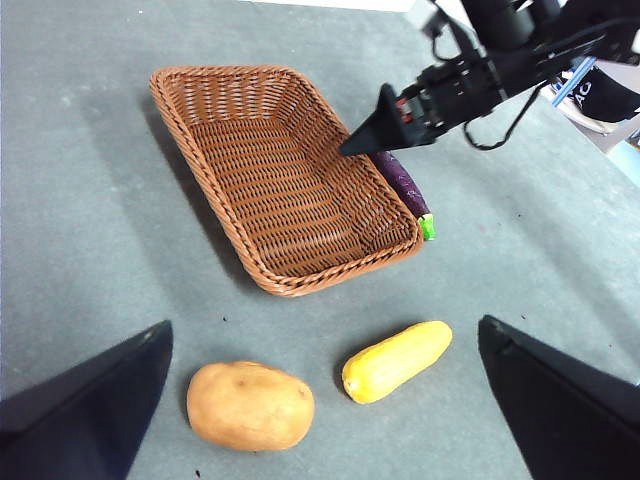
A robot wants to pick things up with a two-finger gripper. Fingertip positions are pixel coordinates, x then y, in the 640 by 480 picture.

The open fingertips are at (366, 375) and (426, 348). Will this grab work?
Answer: No

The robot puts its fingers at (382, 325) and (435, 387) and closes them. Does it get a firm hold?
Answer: Yes

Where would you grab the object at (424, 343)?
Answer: [[378, 334], [416, 389]]

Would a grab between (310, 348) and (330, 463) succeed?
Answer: No

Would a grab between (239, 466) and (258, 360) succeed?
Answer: Yes

